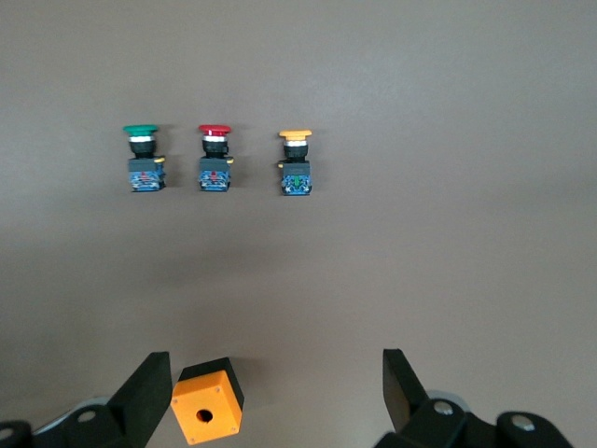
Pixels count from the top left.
the surface at 180,315 depth value: 0.506 metres.
straight-line distance the surface at 463,70 to the surface at 118,399: 0.475 metres.
measured depth of the surface at 138,168: 0.425 metres.
